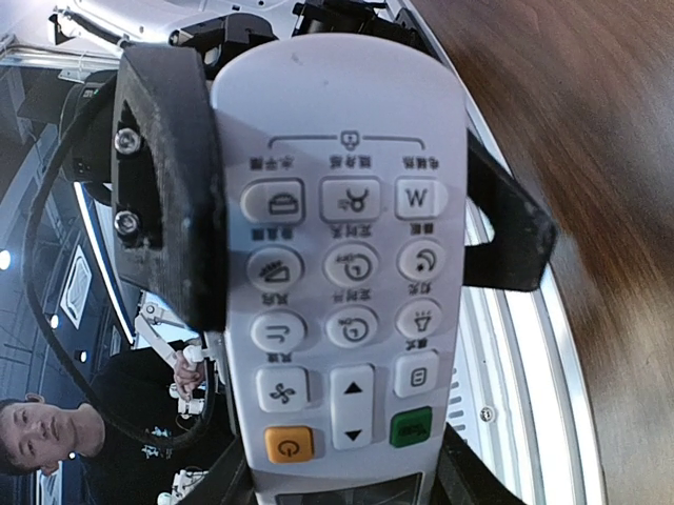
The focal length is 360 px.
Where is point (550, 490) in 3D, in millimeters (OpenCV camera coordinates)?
(121, 141, 151)

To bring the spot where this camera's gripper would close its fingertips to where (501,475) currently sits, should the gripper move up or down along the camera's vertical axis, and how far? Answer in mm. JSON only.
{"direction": "down", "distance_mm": 93}

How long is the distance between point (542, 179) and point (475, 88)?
12.4cm

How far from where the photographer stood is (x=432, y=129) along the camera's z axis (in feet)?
0.20

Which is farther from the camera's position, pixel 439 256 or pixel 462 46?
pixel 462 46

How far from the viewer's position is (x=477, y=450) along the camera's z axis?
21.1 cm

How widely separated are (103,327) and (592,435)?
4.93 m

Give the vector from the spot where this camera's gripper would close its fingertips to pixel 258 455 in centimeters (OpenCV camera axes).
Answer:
(-1.9, -1.1, -2.7)

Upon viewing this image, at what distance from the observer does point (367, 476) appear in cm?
6.9

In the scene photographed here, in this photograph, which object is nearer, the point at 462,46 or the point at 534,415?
the point at 534,415

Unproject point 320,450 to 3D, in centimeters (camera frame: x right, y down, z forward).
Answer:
(-0.4, 4.2, 6.7)

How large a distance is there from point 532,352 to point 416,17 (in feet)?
1.41

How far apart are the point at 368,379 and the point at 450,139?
0.155 feet

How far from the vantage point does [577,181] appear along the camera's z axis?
180 millimetres

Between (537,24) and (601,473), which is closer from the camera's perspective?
(601,473)

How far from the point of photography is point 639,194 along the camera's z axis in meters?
0.14

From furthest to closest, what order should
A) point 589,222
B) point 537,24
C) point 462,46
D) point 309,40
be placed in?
point 462,46
point 537,24
point 589,222
point 309,40

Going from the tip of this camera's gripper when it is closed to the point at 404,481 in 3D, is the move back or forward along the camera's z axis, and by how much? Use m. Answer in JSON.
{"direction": "back", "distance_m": 0.022}

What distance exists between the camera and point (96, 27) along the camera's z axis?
205mm

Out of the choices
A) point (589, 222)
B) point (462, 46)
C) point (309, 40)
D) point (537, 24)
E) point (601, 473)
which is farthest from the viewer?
point (462, 46)

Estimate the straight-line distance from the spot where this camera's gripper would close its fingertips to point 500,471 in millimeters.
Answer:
167

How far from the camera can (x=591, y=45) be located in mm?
167

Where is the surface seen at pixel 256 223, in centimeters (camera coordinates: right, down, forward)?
(-1.4, -0.4, 5.8)

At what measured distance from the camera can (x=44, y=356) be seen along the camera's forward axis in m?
3.05

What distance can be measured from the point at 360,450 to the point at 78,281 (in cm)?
465.9

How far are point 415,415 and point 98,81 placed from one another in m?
0.22

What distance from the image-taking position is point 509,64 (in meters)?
0.24
